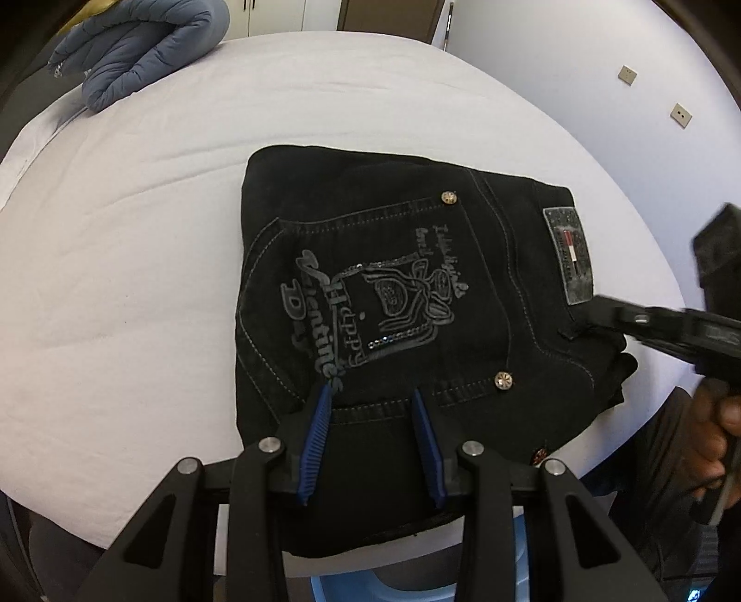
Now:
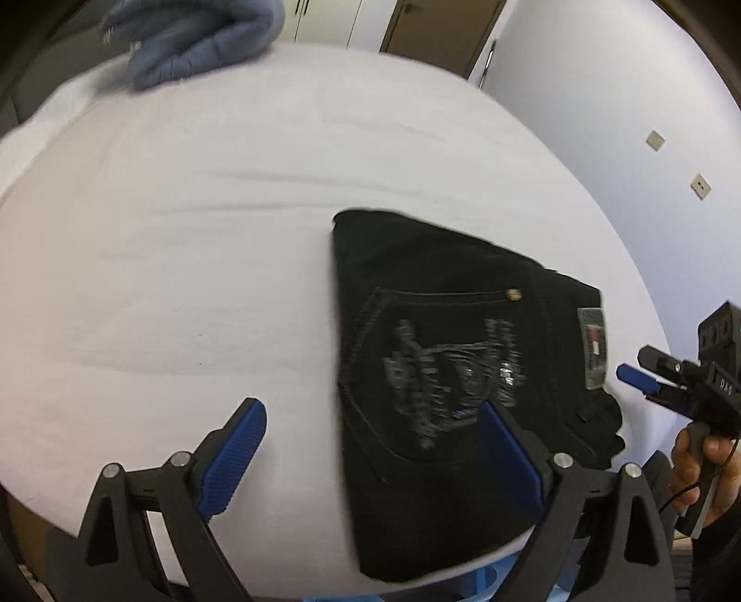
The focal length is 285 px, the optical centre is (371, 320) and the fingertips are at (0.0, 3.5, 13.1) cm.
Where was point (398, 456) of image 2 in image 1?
[297, 398]
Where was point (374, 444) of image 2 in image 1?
[270, 381]
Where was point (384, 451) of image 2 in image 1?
[282, 390]
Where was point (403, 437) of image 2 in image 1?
[304, 376]
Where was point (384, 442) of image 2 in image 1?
[281, 379]
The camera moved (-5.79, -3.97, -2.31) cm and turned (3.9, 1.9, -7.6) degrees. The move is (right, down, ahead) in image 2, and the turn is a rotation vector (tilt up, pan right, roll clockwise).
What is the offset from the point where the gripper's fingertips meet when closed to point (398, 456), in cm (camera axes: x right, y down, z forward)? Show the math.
Same point in image 1: (297, 398)
Lens distortion: small
Corrected for the turn = (297, 398) rotated by (-3.9, -1.9, 7.6) degrees = (274, 409)
Disparity in x = 274 - 398 = -124 px
Pixels from centre = 274 - 371 = -97 px
Depth = (focal length × move right - pixels from centre × move ahead) / disparity = (285 × (-5.79) - (-97) × (-2.31)) / (-124) = (-1650.15 - 224.07) / (-124) = -1874.22 / (-124) = 15.1 cm
Right of the camera ≈ 1.6 cm
Down from the camera ≈ 7.9 cm
Offset = (right, down, depth) - fingertips = (1.6, 7.9, 15.1) - (0.0, 3.5, 13.1) = (1.6, 4.4, 2.0) cm
Is that point where the fingertips would close? no
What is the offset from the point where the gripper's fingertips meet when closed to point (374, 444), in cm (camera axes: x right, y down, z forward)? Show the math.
Same point in image 1: (270, 381)
Lens distortion: small
Corrected for the turn = (270, 381) rotated by (-3.9, -1.9, 7.6) degrees = (249, 387)
Disparity in x = 249 - 374 = -125 px
Pixels from centre = 249 - 371 = -122 px
Depth = (focal length × move right - pixels from centre × move ahead) / disparity = (285 × (-5.79) - (-122) × (-2.31)) / (-125) = (-1650.15 - 281.82) / (-125) = -1931.97 / (-125) = 15.5 cm
Right of the camera ≈ 0.2 cm
Down from the camera ≈ 7.2 cm
Offset = (right, down, depth) - fingertips = (0.2, 7.2, 15.5) - (0.0, 3.5, 13.1) = (0.2, 3.7, 2.4) cm
Is that point where the fingertips would close? no
